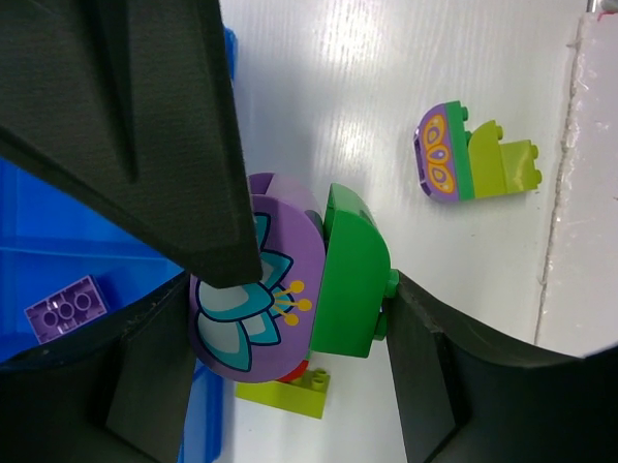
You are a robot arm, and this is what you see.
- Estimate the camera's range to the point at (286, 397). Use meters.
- Around 0.281 meters
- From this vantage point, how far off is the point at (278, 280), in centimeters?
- Around 11.8 centimeters
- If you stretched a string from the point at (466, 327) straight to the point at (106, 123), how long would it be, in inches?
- Around 3.2 inches
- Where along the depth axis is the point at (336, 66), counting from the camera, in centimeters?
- Around 29.3 centimeters
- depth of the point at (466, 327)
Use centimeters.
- Around 8.9 centimeters
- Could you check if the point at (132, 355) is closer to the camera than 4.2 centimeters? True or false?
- False
